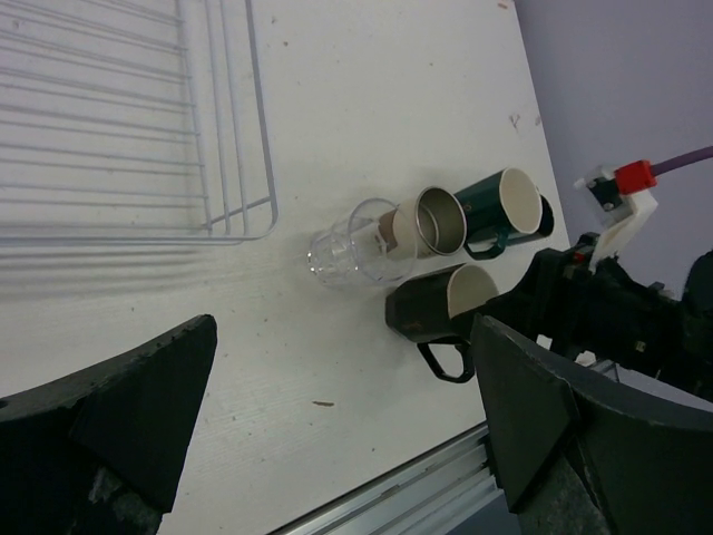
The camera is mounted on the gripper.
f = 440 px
Is the teal mug near 501,205 within a radius of 100 cm around the gripper fingertips? (Y/N)
Y

What's the remaining forward stroke to the black mug near 431,307?
18.7 cm

Ignoring left-right and up-down, how far ahead of the fingers along the tool axis is the dish rack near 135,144?
25.3 cm

Should the jaws be shifted right to match up with the black mug near 431,307? (Y/N)
Y

Q: lateral offset of the dish rack from the end effector's fingertips.
left: 18.9 cm

